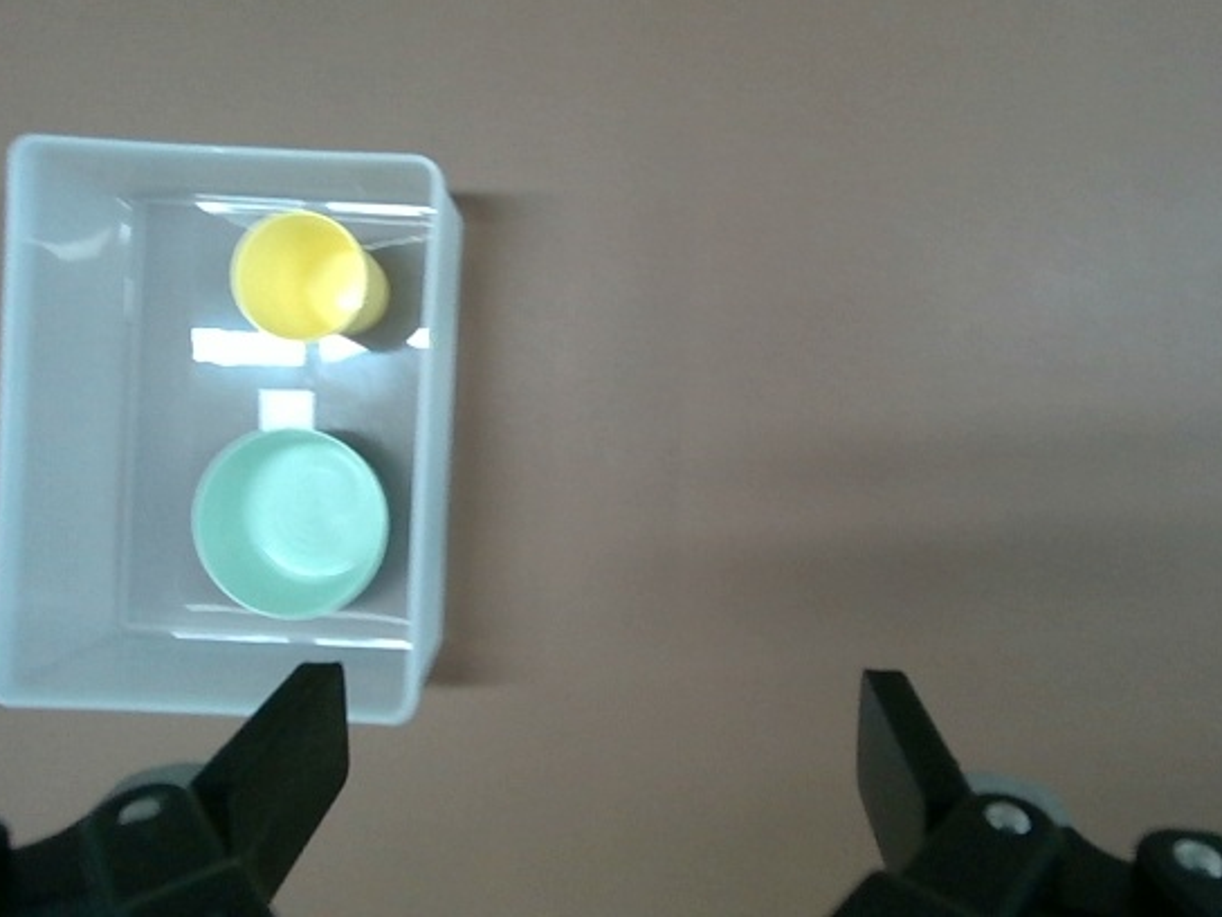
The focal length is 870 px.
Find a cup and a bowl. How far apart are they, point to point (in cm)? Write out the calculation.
Cup: pixel (306, 275), depth ≈ 56.1 cm
Bowl: pixel (290, 524), depth ≈ 58.6 cm
Difference in the image plane ≈ 16.6 cm
Depth difference = 58.6 − 56.1 = 2.5 cm
Straight-line distance = √(difference in the image plane² + depth difference²) = √(16.6² + 2.5²) = 16.8 cm
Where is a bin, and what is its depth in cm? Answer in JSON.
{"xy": [70, 423], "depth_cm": 54.2}
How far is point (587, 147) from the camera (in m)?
0.591
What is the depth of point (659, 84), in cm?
59.2
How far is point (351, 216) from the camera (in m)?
0.589
